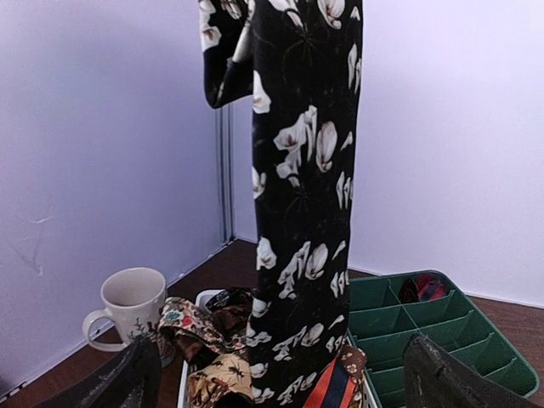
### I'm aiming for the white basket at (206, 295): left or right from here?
left

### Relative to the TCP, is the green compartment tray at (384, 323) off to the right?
yes

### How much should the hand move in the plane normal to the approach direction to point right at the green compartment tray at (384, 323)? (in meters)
0.173 meters right and 0.261 meters down

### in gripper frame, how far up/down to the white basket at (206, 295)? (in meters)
0.217 meters down

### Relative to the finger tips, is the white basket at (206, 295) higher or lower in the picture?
higher

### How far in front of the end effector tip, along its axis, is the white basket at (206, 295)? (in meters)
0.270 meters

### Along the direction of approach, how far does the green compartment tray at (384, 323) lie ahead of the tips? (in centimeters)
24.3 centimeters

